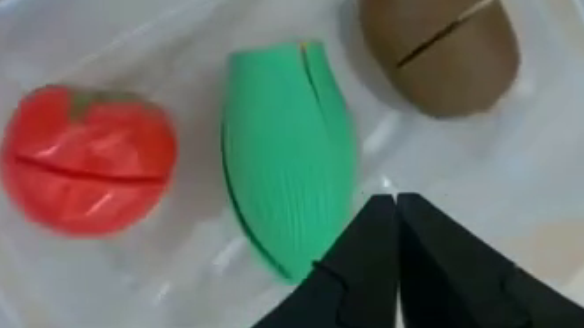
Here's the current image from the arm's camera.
> Approaching the green oval fruit located at (286, 119) to sweep it apart from the red tomato located at (90, 145): come at it from the left or right, in camera terms?
left
> When the red tomato located at (90, 145) and the green oval fruit located at (286, 119) are slid together sideways, which edge of the green oval fruit located at (286, 119) makes contact, left or right?
left
